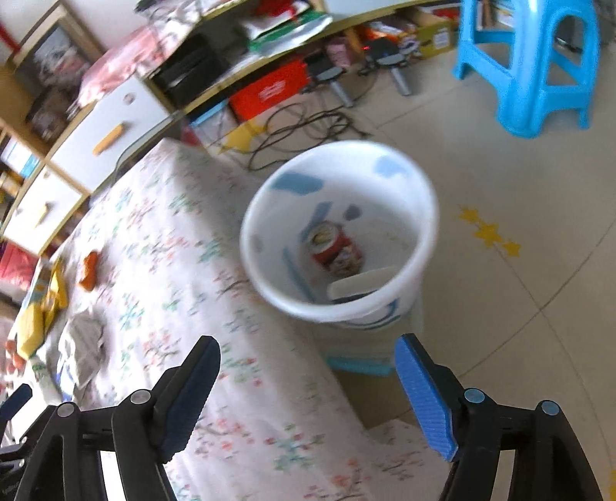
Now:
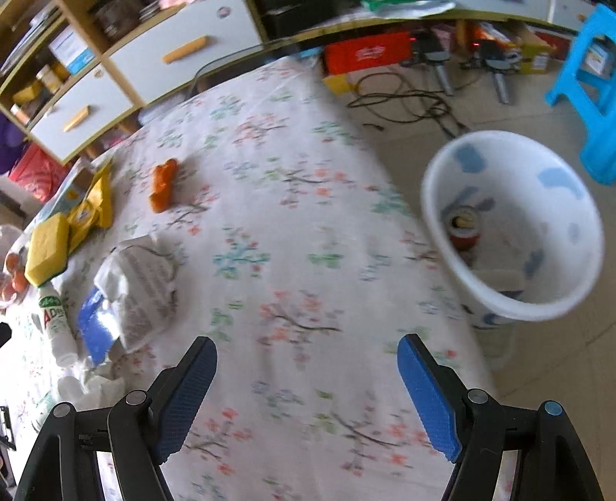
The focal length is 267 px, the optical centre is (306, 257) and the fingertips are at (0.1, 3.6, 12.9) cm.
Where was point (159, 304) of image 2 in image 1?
[94, 354]
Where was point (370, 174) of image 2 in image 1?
[199, 232]
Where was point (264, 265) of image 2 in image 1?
[142, 316]
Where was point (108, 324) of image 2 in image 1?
[70, 374]
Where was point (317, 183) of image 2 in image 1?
[167, 250]
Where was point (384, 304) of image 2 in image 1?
[202, 329]
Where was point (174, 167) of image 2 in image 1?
[95, 257]
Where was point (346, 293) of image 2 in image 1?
[182, 326]
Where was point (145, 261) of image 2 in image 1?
[83, 327]
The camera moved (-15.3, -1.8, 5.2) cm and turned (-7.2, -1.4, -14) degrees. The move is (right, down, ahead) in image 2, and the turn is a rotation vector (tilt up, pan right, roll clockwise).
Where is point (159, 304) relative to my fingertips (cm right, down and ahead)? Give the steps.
Same point in image 1: (94, 354)
Lens distortion: too large to triangulate
Depth by eye ≈ 20.9 cm
Right of the camera ≈ -13.1 cm
Down from the camera ≈ 4.2 cm
From the fingertips = (right, down, depth) − fingertips = (-13.1, 4.2, 20.9) − (0.1, 3.6, 12.9) = (-13.2, 0.6, 8.0) cm
Would closing now pinch that exact spot? no
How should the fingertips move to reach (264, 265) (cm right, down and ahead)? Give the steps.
Same point in image 1: (142, 316)
Lens distortion: too large to triangulate
Depth by eye ≈ 21.2 cm
Right of the camera = (x − centre x) × depth ÷ focal length = (264 − 306) × 21.2 ÷ 267 = -3.3 cm
Down from the camera = (y − centre y) × depth ÷ focal length = (265 − 257) × 21.2 ÷ 267 = 0.6 cm
From the fingertips = (right, down, depth) − fingertips = (-3.3, 0.6, 21.2) − (0.1, 3.6, 12.9) = (-3.4, -3.0, 8.3) cm
Would closing now pinch that exact spot? no
